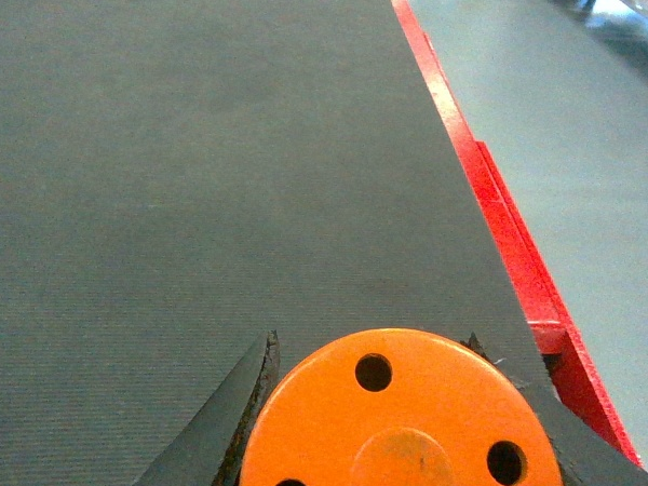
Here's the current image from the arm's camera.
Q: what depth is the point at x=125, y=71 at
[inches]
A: 19 inches
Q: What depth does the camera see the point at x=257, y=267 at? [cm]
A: 30 centimetres
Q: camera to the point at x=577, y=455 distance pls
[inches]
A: 3 inches
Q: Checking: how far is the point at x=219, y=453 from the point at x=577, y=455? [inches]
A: 2 inches
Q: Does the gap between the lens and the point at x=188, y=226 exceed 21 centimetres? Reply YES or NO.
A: YES
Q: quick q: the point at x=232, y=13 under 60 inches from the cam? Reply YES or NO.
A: YES
